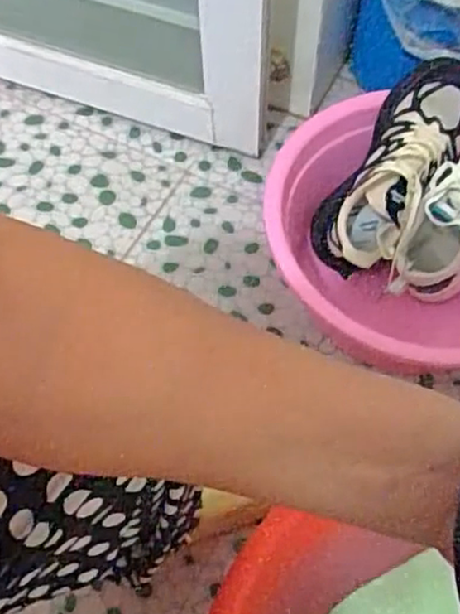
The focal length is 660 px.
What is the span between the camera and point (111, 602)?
72.8 cm

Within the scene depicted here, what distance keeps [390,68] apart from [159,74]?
0.386 m

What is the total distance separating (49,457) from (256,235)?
0.702 meters

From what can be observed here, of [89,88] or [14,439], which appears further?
[89,88]

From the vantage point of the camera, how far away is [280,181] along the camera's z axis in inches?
34.48

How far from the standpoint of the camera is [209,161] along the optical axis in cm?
104.2

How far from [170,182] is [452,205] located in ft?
1.420

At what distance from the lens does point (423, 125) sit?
2.647 ft

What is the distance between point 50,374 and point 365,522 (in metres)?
0.139

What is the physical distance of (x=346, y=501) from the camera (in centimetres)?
26.5

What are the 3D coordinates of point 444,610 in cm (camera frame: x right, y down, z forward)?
(20.7, 29.1, 62.5)

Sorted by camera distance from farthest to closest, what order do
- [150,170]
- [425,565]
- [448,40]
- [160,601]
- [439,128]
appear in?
[150,170]
[448,40]
[439,128]
[160,601]
[425,565]

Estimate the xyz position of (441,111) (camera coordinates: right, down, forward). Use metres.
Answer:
(0.270, -0.250, 0.825)

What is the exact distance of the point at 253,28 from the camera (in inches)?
33.56

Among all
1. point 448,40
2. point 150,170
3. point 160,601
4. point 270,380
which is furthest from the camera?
point 150,170

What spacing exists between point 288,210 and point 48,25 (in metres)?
0.449

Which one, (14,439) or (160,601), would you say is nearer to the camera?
(14,439)

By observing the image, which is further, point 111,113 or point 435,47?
point 111,113

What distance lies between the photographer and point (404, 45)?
957 millimetres

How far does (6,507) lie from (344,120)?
0.687 metres

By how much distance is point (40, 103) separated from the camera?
42.76 inches

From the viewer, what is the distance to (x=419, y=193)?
2.611 feet

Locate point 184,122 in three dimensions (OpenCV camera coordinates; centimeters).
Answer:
(-6.8, -28.4, 102.0)
